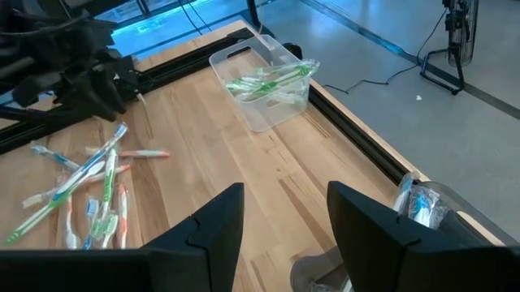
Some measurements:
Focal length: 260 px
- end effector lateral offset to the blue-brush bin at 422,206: 14.9 cm right
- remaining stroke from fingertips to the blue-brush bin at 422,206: 13.0 cm
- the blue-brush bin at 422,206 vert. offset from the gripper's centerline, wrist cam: 9.4 cm down
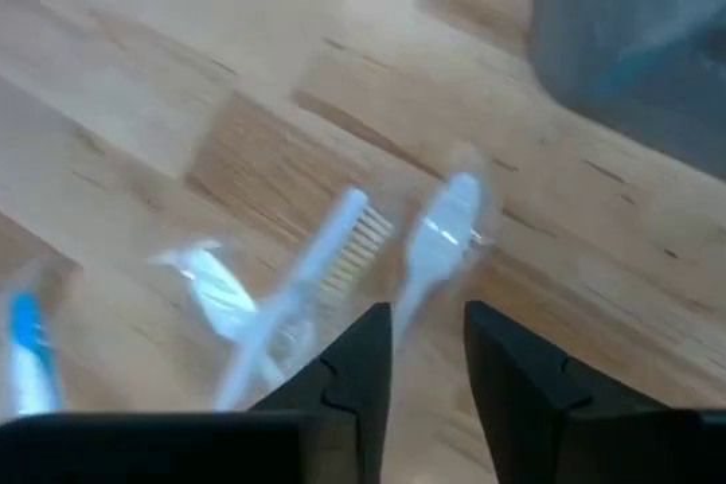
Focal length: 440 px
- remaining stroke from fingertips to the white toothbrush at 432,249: 3.2 cm
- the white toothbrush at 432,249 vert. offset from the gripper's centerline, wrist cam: 0.5 cm up
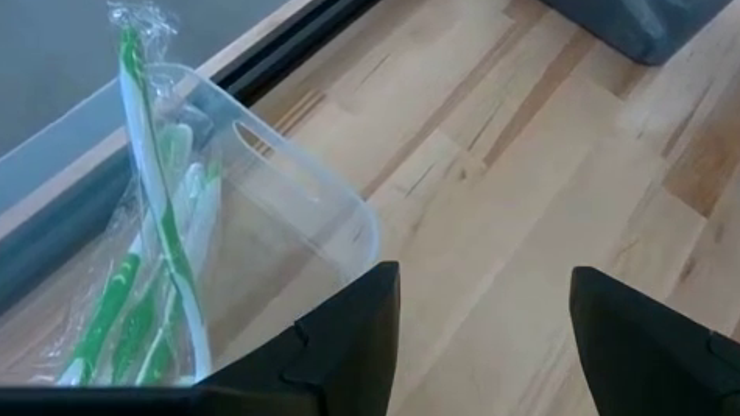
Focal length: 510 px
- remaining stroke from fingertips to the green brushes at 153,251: 11.1 cm
